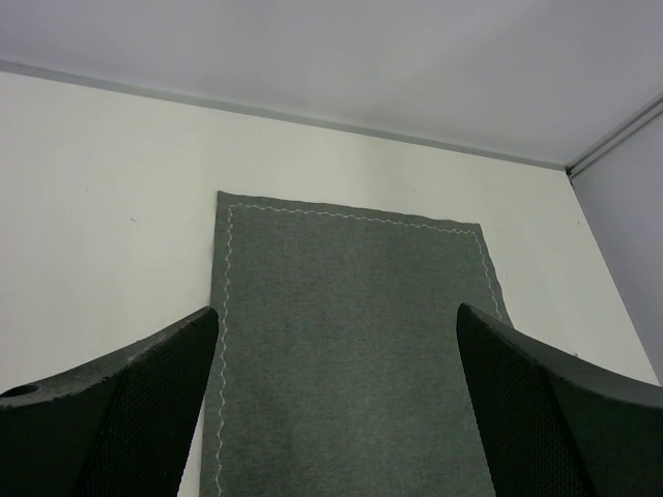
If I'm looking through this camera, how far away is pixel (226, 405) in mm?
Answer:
Approx. 473 mm.
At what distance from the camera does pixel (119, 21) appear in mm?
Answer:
Approx. 549 mm.
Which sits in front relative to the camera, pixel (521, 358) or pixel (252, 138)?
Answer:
Pixel (521, 358).
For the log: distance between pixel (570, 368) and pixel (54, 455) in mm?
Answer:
Approx. 94 mm.
